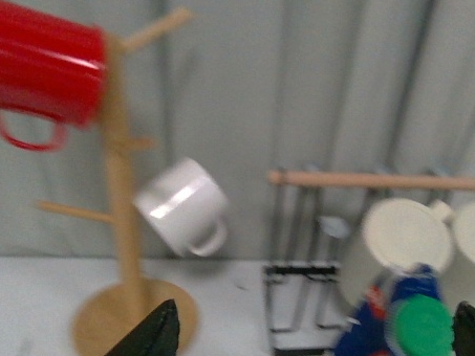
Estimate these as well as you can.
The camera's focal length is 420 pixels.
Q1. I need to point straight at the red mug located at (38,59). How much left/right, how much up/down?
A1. 14.7cm to the left; 2.7cm up

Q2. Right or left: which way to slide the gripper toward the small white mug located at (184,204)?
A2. left

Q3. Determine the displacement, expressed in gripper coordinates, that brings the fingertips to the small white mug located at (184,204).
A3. 8.3cm to the left; 10.3cm down; 24.4cm forward

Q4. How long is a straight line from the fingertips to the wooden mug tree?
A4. 27.7cm

